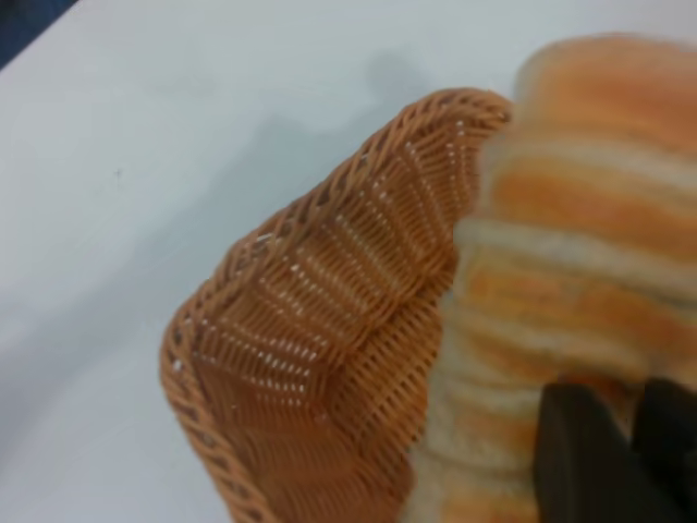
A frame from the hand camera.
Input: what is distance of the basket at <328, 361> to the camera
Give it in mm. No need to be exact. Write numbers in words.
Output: three hundred seventy-three millimetres
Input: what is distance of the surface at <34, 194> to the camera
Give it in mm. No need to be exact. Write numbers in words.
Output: five hundred thirty millimetres
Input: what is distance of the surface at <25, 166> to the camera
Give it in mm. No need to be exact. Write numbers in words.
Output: five hundred forty-eight millimetres
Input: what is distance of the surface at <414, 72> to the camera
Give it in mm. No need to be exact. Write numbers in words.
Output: four hundred forty-nine millimetres
